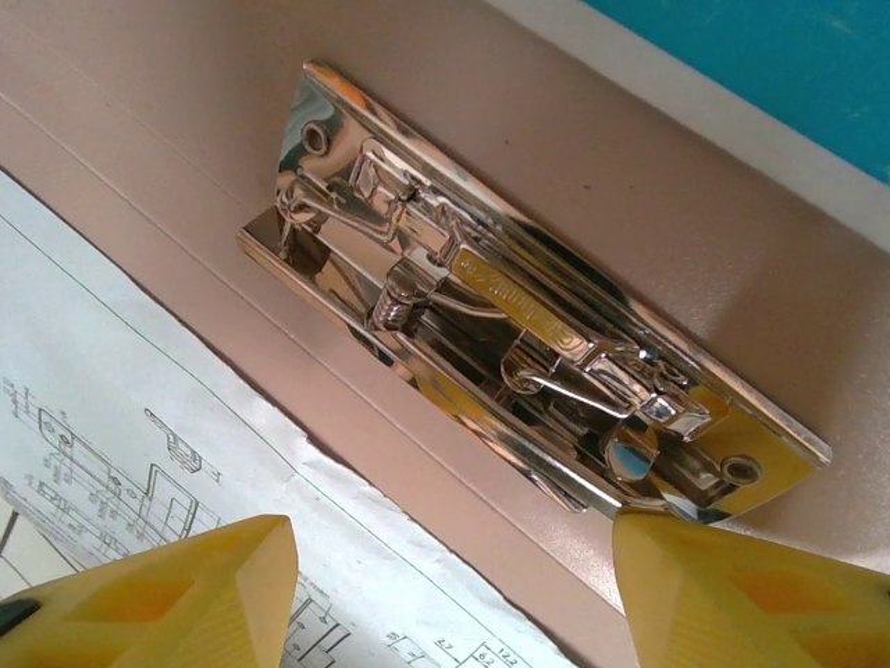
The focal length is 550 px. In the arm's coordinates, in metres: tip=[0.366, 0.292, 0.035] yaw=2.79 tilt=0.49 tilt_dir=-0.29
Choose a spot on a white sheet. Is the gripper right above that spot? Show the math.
White sheet: at (125, 446)
Where the gripper would land: (502, 473)
Error right in the picture ≈ -0.134 m
Error up in the picture ≈ -0.039 m, after correcting for the viewing angle (in raw pixels, the point is above the landing spot)
Picture right, in the arm's axes = (cos(yaw), sin(yaw)) = (cos(2.79), sin(2.79)) = (-0.939, 0.344)
Picture up, in the arm's axes = (-sin(yaw), cos(yaw)) = (-0.344, -0.939)
Move = error right × picture right + error up × picture up = -0.134 × (-0.939, 0.344) + (-0.039) × (-0.344, -0.939) = (0.139, -0.009) m
Goal = tip + move = (0.366, 0.292) + (0.139, -0.009) = (0.505, 0.283) m
Length of the move = √(0.139² + (-0.009)²) = 0.139 m
Lined up (within 0.02 m)? 0.139 ≥ 0.02, so no
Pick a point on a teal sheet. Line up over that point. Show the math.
Teal sheet: at (779, 56)
Where the gripper would land: (502, 473)
Error right in the picture ≈ 0.031 m
Error up in the picture ≈ 0.072 m
Picture right, in the arm's axes = (cos(yaw), sin(yaw)) = (cos(2.79), sin(2.79)) = (-0.939, 0.344)
Picture up, in the arm's axes = (-sin(yaw), cos(yaw)) = (-0.344, -0.939)
Move = error right × picture right + error up × picture up = 0.031 × (-0.939, 0.344) + 0.072 × (-0.344, -0.939) = (-0.054, -0.057) m
Goal = tip + move = (0.366, 0.292) + (-0.054, -0.057) = (0.312, 0.235) m
Length of the move = √((-0.054)² + (-0.057)²) = 0.079 m
Lined up already (within 0.02 m)? 0.079 ≥ 0.02, so no
